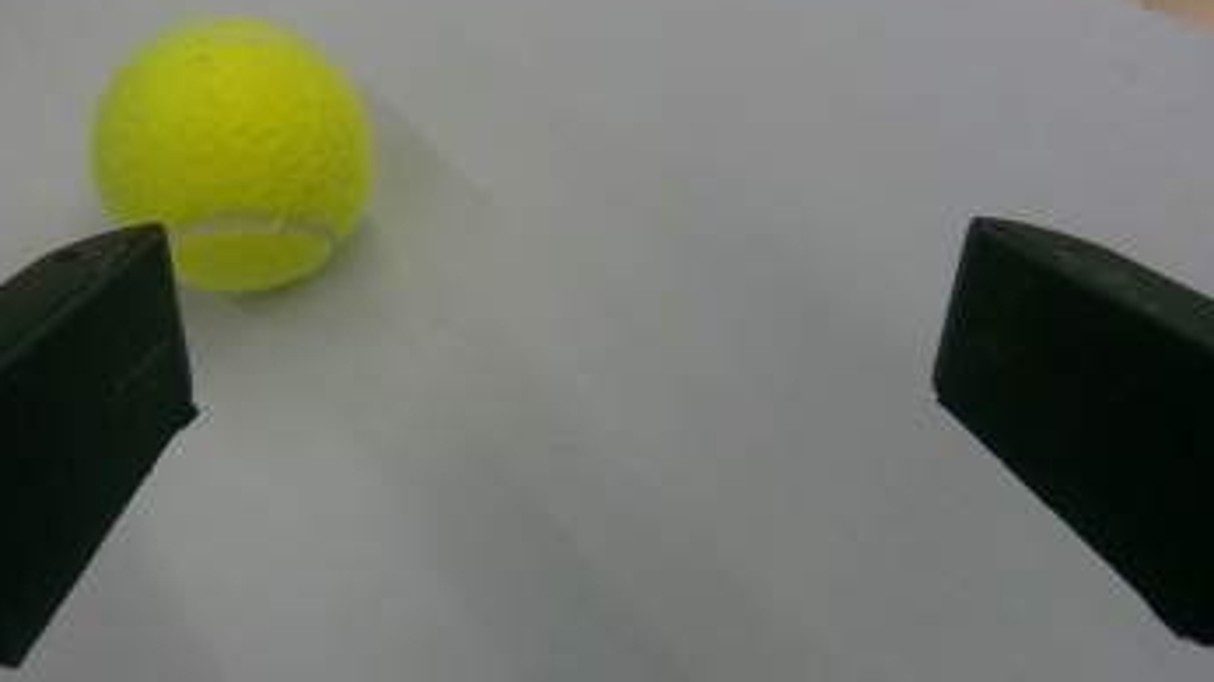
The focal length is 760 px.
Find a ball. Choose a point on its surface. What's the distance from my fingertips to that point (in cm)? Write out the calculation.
Where the fingertips would meet: at (565, 320), depth ~ 11.2 cm
Ball: at (232, 155), depth ~ 16.2 cm
Forward = object depth - fingertip depth = 16.2 - 11.2 = 5.0 cm
Right of the fingertips ~ -6.7 cm
Down from the fingertips ~ -3.1 cm
Total distance = sqrt(forward**2 + right**2 + down**2) = sqrt(5.0**2 + (-6.7)**2 + (-3.1)**2) = 8.9 cm
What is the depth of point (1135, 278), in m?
0.073
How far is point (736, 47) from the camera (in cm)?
27.0
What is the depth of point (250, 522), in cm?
17.3
